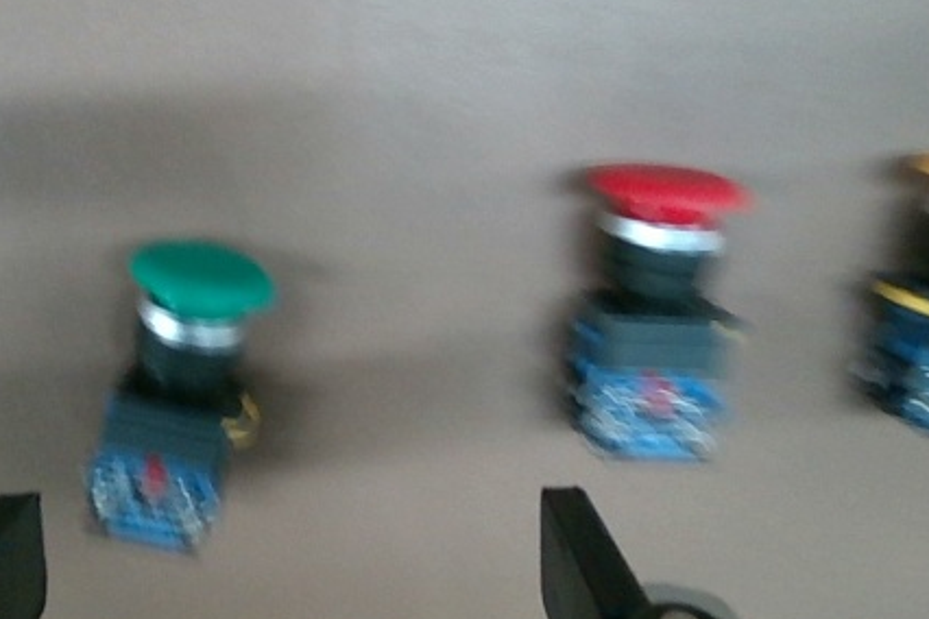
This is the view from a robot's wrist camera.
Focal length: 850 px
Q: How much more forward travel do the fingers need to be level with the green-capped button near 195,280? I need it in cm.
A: 5.7 centimeters from the fingertips.
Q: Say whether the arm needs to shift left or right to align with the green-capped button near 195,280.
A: It's left for the green-capped button near 195,280.
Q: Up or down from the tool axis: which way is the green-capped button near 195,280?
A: You'd move up.
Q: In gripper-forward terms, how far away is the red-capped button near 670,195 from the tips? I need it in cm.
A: Estimated 5.3 centimeters.
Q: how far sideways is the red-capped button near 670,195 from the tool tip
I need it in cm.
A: Maybe 9.2 centimeters to the right.
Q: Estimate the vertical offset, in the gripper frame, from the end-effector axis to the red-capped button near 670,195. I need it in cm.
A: You'd move 5.4 centimeters up.
